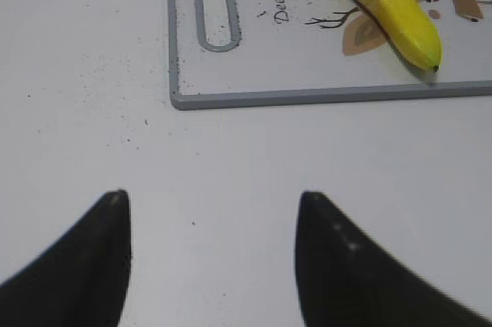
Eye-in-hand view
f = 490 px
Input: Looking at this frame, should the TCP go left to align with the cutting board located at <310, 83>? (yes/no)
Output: No
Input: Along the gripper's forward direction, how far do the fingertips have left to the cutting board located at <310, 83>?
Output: 11.8 in along the approach axis.
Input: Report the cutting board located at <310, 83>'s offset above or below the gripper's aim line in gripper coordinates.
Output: Move the gripper 2.5 in down.
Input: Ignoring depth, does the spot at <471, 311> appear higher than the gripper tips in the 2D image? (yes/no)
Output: No.
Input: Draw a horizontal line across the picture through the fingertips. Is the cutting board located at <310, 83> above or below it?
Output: The cutting board located at <310, 83> appears above the fingertips in the picture.
